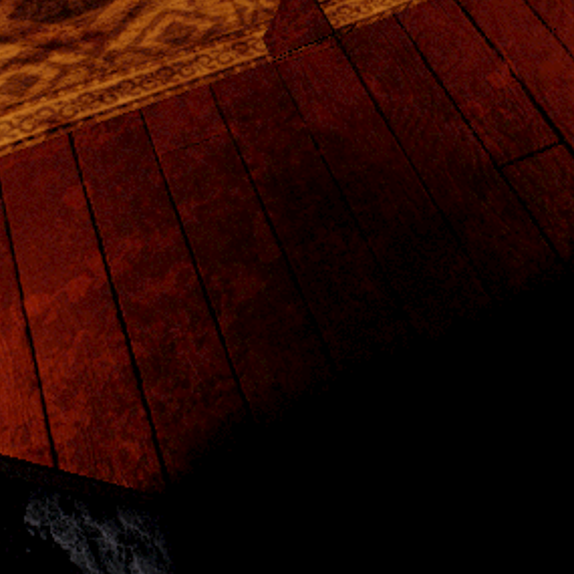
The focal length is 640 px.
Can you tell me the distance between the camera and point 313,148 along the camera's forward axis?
7.10 feet

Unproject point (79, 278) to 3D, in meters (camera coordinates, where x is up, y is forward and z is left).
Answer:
(0.04, 2.15, 0.60)

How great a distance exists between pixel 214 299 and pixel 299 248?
0.94 feet

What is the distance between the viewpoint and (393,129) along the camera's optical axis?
2.13 metres

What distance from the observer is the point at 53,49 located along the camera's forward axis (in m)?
2.51

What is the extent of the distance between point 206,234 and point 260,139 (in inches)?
14.9

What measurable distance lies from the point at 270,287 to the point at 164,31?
3.75 feet

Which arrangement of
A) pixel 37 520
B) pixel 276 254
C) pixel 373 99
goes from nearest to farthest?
pixel 37 520
pixel 276 254
pixel 373 99

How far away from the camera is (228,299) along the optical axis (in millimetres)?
2019

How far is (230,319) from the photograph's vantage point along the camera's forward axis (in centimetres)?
199

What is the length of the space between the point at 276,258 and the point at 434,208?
512 millimetres

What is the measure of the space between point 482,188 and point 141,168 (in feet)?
3.72

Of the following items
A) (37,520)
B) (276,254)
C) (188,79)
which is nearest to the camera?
(37,520)

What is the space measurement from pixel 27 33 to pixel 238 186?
1.11 m

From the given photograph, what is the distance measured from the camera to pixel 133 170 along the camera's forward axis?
227 cm

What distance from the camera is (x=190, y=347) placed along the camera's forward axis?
199cm

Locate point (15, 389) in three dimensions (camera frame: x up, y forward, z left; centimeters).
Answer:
(-26, 205, 72)

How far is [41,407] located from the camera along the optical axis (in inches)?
79.2

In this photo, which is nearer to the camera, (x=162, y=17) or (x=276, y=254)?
(x=276, y=254)

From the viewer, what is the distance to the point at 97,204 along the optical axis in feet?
7.35

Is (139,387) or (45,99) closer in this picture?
(139,387)

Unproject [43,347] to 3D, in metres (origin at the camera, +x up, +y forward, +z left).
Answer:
(-0.15, 2.08, 0.67)

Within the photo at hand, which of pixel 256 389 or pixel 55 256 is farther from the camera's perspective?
pixel 55 256
